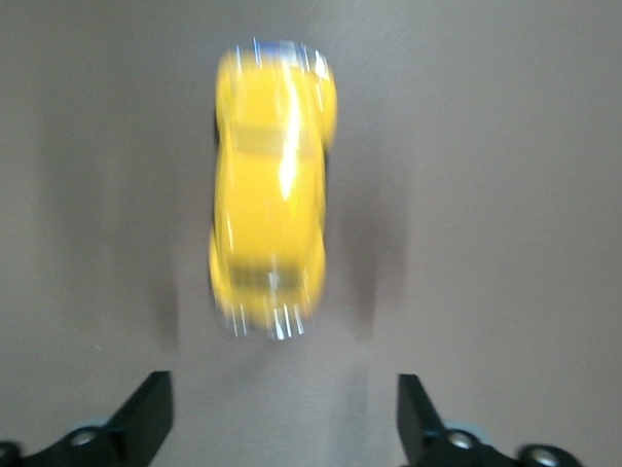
Looking at this photo, is the surface at [86, 421] farther from the camera than the yellow beetle car? Yes or no?
Answer: yes
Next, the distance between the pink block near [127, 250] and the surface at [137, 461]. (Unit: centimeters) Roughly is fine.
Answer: no pink block in this image
